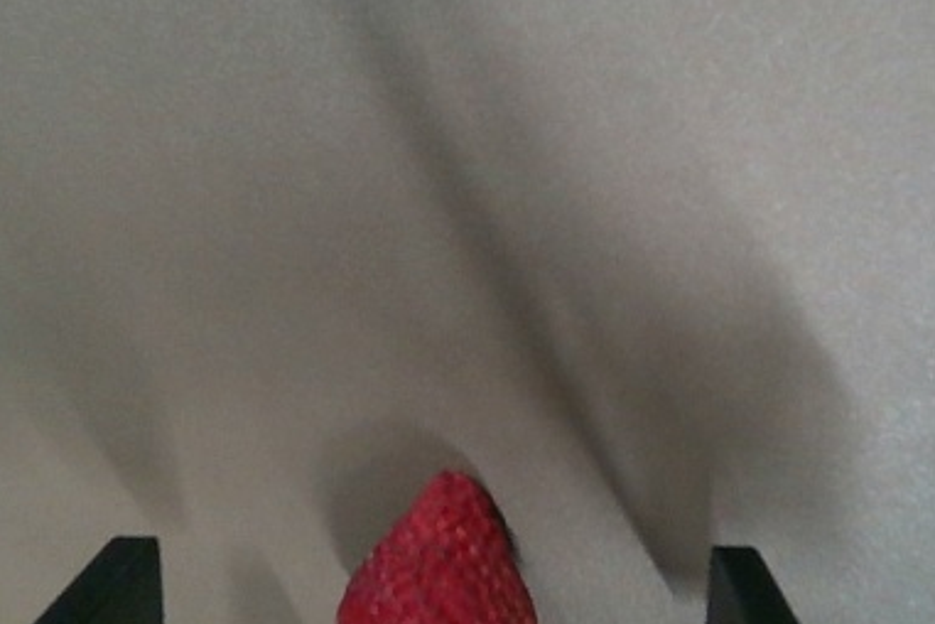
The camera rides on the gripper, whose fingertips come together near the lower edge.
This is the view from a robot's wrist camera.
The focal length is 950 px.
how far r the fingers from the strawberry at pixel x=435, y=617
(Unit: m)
0.018 m.
